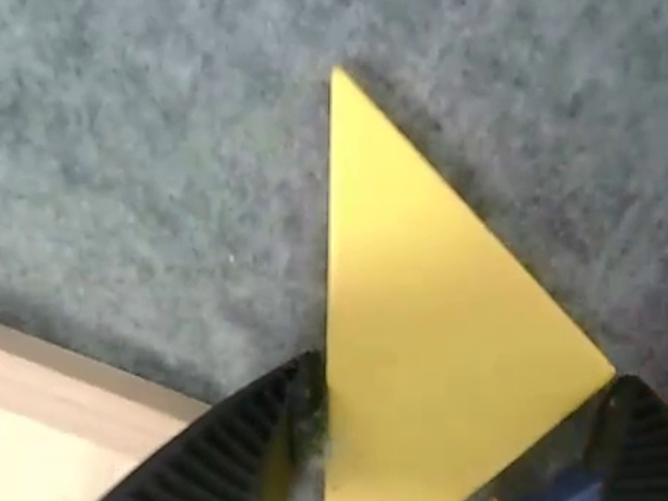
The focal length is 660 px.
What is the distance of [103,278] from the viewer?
0.116m

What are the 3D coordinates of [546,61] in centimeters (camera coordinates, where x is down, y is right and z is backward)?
(-3.1, 3.5, -10.9)

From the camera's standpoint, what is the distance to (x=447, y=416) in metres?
0.111

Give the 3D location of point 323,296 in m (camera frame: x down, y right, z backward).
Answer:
(0.008, -0.002, -0.116)

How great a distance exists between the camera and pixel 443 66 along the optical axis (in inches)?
4.28

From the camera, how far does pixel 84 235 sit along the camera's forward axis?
4.52 inches

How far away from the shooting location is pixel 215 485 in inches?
3.59

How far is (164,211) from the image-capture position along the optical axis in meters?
0.114

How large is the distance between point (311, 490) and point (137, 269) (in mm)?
52

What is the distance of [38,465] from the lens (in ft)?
0.395

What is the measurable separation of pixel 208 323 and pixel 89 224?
26 mm

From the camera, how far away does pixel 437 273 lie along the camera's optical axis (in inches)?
4.18

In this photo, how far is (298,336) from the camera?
0.386 ft

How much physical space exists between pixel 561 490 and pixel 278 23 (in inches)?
3.77

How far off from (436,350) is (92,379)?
0.057 meters

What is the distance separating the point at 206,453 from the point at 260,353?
0.026 m

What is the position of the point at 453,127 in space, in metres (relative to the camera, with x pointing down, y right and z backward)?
(-0.021, 0.020, -0.111)

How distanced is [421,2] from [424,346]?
0.182ft
